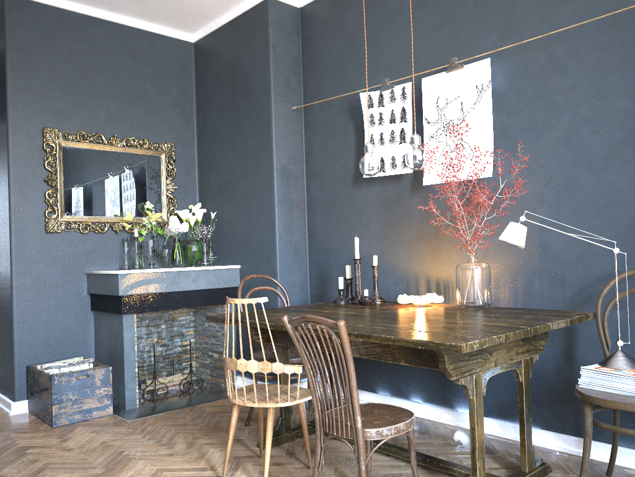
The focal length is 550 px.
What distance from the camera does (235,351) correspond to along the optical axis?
4417mm

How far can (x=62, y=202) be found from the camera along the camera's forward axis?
406cm

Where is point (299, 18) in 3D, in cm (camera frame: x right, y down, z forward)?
(-14, -177, 427)

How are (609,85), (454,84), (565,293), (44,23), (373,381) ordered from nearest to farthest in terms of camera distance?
(609,85)
(565,293)
(454,84)
(373,381)
(44,23)

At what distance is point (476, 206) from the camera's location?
10.3 feet

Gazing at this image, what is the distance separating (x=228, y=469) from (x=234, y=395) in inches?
15.1

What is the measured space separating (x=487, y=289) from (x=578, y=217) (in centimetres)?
57

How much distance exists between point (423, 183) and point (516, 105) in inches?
26.1

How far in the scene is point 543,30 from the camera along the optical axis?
285cm

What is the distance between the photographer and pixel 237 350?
444 cm

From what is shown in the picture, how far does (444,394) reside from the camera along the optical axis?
3.33m

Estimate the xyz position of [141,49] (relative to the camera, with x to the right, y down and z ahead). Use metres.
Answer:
(-1.46, -1.64, 4.55)

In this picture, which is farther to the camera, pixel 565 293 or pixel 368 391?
pixel 368 391

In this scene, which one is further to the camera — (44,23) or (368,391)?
(44,23)

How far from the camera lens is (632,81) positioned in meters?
2.54

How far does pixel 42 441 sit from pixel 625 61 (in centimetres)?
369

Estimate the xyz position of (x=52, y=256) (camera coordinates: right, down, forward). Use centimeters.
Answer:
(-194, 7, 403)

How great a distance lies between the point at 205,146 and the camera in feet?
15.6

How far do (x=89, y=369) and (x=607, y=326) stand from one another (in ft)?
10.2

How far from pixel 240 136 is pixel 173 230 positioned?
91 cm

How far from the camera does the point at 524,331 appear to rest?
2.07 m

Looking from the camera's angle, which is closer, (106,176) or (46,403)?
(46,403)

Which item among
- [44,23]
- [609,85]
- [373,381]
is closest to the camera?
[609,85]
